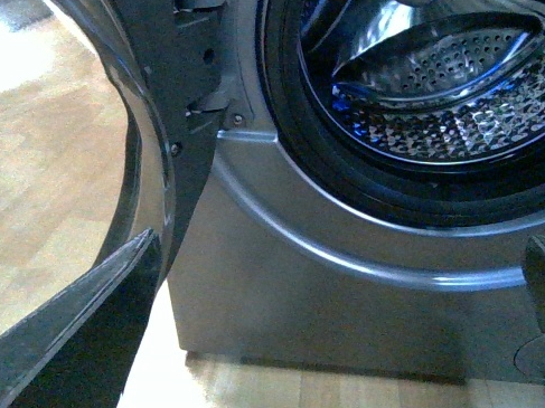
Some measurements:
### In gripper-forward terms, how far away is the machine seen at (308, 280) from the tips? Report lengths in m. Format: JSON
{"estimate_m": 0.293}

